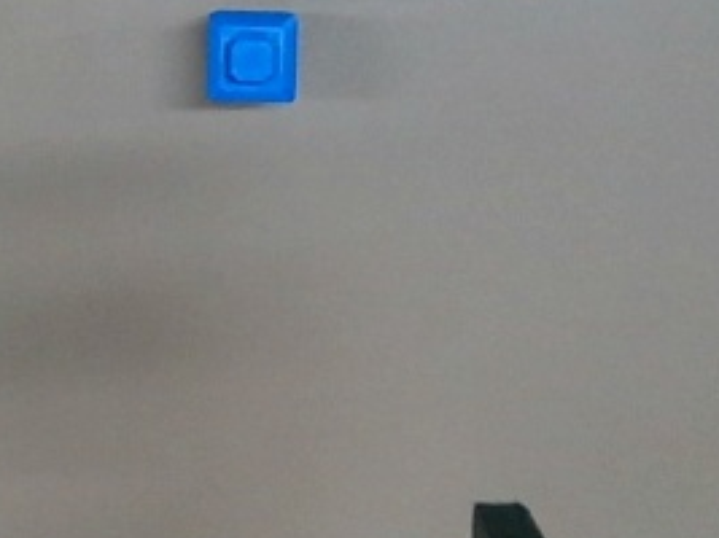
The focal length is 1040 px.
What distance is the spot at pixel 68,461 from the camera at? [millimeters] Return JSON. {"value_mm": 639}
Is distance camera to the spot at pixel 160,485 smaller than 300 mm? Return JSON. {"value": false}
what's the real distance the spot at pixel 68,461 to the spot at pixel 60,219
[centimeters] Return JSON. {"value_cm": 15.2}
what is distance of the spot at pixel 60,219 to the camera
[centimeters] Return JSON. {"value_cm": 60.1}
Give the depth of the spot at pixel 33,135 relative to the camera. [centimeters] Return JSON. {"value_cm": 58.7}
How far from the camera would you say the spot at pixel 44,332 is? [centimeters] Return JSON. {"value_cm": 61.7}
